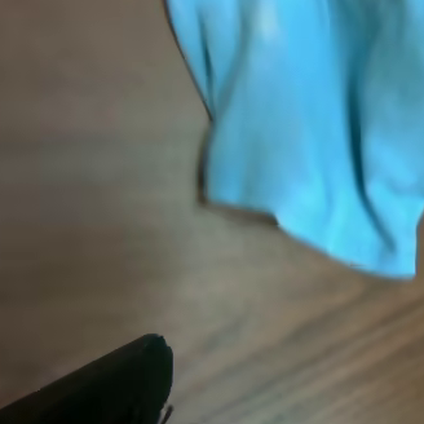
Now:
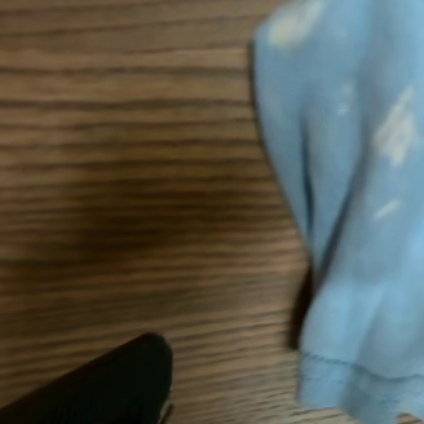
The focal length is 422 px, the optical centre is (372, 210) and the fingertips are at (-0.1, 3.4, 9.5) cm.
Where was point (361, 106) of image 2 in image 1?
[240, 2]
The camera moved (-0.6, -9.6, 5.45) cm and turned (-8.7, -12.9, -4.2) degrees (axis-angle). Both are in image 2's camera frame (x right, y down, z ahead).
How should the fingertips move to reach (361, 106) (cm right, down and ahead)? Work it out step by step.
In image 1: (240, 2)
Lens distortion: small
With the camera's turn undone = (240, 2) rotated by (8.7, 12.9, 4.2) degrees = (350, -80)
Parallax in y = -80 − 106 = -186 px
Pixels from centre = -80 − 210 = -290 px
Depth = (focal length × move down − pixels from centre × move ahead) / parallax = (422 × (-9.6) − (-290) × 5.45) / (-186) = (-4051.2 − (-1580.5)) / (-186) = -2470.7 / (-186) = 13.3 cm
Right of the camera = (x − centre x) × depth / focal length = (361 − 372) × 13.3 / 422 = -0.3 cm
Down from the camera = (y − centre y) × depth / focal length = (106 − 210) × 13.3 / 422 = -3.3 cm
Offset = (right, down, depth) − fingertips = (-0.3, -3.3, 13.3) − (-0.1, 3.4, 9.5) = (-0.2, -6.7, 3.8) cm
Between the fingers? no
